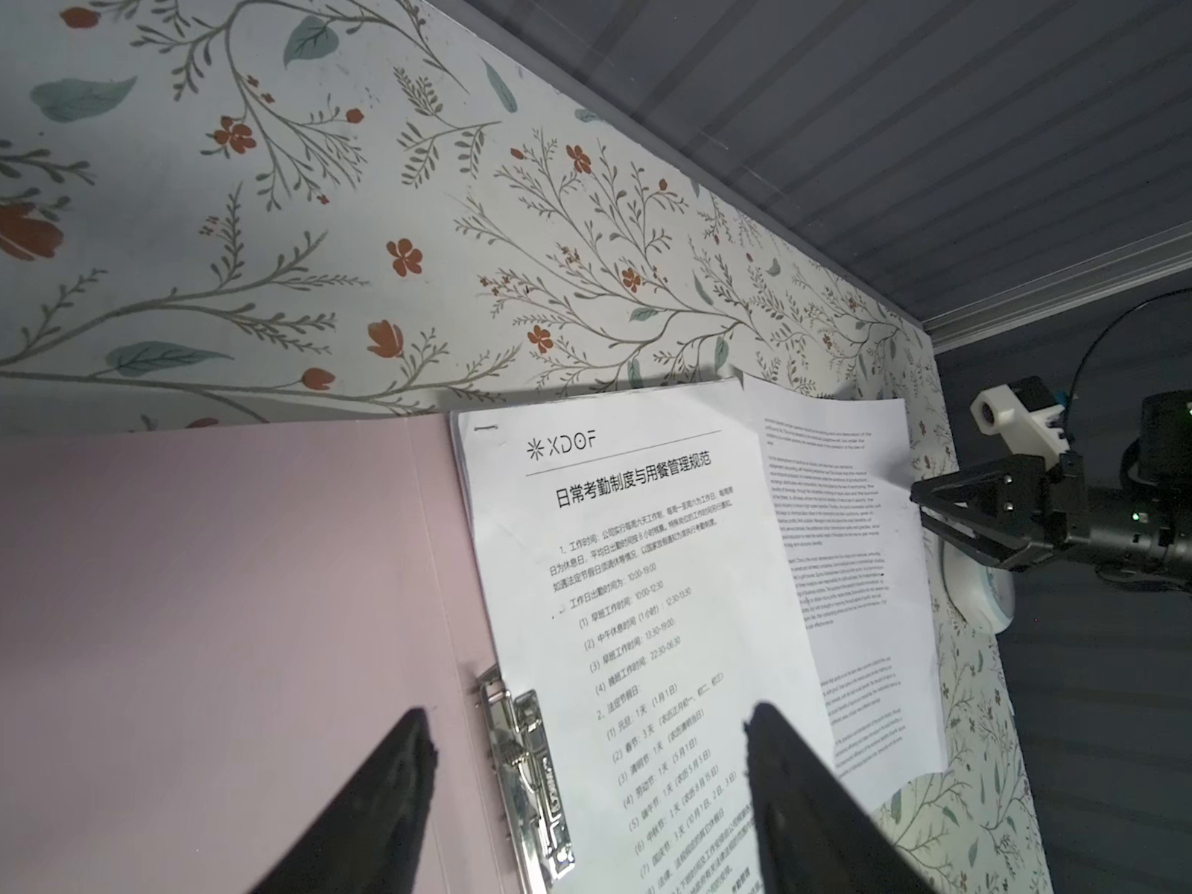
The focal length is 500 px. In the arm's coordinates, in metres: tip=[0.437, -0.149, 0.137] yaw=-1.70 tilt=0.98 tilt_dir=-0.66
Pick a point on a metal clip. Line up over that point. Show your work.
Metal clip: pixel (521, 755)
Where the gripper would land: (385, 689)
Offset right in the picture ≈ 0.057 m
Offset up in the picture ≈ -0.027 m
Picture right, in the arm's axes = (cos(yaw), sin(yaw)) = (cos(-1.70), sin(-1.70)) = (-0.129, -0.992)
Picture up, in the arm's axes = (-sin(yaw), cos(yaw)) = (0.992, -0.129)
Move = offset right × picture right + offset up × picture up = 0.057 × (-0.129, -0.992) + (-0.027) × (0.992, -0.129) = (-0.034, -0.053) m
Goal = tip + move = (0.437, -0.149) + (-0.034, -0.053) = (0.403, -0.202) m
Distance to move = √((-0.034)² + (-0.053)²) = 0.063 m
Lined up to begin with (within 0.02 m)? 0.063 ≥ 0.02, so no
